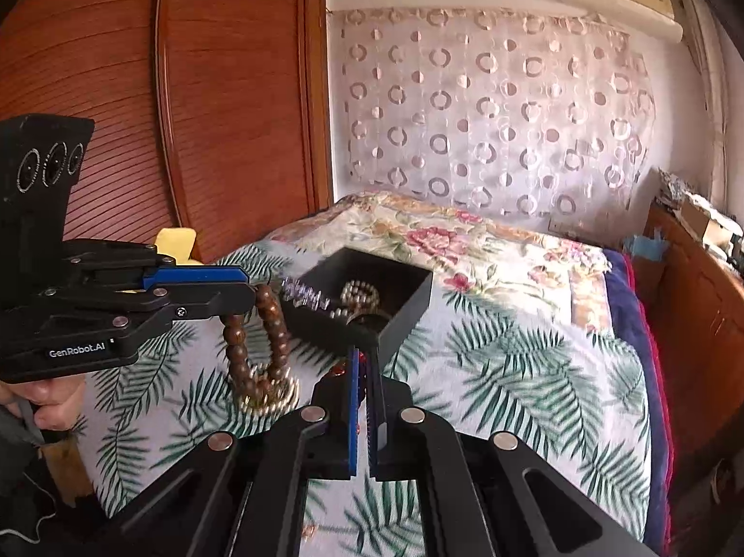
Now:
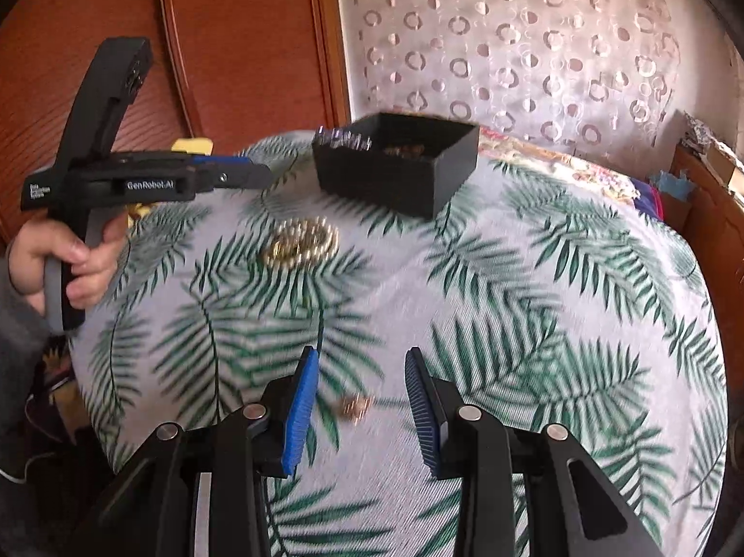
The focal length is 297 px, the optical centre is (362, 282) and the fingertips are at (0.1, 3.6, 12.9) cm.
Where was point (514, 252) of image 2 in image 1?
[445, 405]
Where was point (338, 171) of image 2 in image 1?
[301, 323]
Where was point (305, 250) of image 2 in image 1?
[271, 402]
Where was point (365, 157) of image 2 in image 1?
[322, 319]
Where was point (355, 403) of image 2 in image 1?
[305, 528]
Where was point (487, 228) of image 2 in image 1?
[426, 381]
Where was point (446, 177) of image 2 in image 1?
[393, 336]
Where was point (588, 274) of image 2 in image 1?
[513, 419]
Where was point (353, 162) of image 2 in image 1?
[312, 320]
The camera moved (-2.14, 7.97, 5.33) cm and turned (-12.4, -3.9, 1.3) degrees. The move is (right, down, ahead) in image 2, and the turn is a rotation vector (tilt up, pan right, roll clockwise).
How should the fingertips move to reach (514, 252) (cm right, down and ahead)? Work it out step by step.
Same point in image 1: (445, 405)
Lens distortion: too large to triangulate
Depth by eye ≈ 20.7 cm
Right of the camera ≈ 11.7 cm
Down from the camera ≈ -2.4 cm
Offset = (right, down, depth) - fingertips = (11.7, -2.4, 20.7) - (0.1, 3.6, 12.9) = (11.6, -6.0, 7.8) cm
Between the fingers? no
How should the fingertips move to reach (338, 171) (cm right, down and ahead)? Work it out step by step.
Same point in image 1: (301, 323)
Lens distortion: too large to triangulate
Depth by eye ≈ 26.1 cm
Right of the camera ≈ -2.2 cm
Down from the camera ≈ -10.4 cm
Offset = (right, down, depth) - fingertips = (-2.2, -10.4, 26.1) - (0.1, 3.6, 12.9) = (-2.3, -14.0, 13.2) cm
Between the fingers? no
